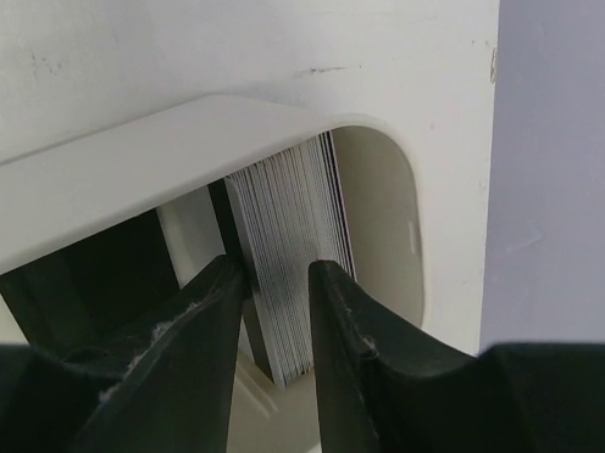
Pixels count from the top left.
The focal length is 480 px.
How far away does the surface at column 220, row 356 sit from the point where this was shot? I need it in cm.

9.2 centimeters.

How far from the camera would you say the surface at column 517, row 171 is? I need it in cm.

34.5 centimeters.

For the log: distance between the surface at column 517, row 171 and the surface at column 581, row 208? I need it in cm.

4.8 centimeters.

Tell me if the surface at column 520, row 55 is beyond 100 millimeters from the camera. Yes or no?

Yes.

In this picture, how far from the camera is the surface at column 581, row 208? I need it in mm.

320 millimeters.

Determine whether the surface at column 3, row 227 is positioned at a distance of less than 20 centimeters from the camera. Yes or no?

Yes.

